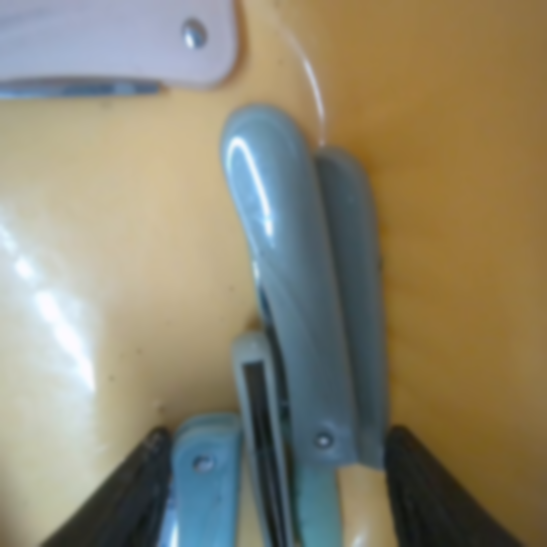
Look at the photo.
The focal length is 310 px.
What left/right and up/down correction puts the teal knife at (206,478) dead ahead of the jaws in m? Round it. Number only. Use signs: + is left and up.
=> +0.02, +0.00
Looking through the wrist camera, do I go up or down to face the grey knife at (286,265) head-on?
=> up
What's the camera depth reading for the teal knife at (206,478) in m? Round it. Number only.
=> 0.09
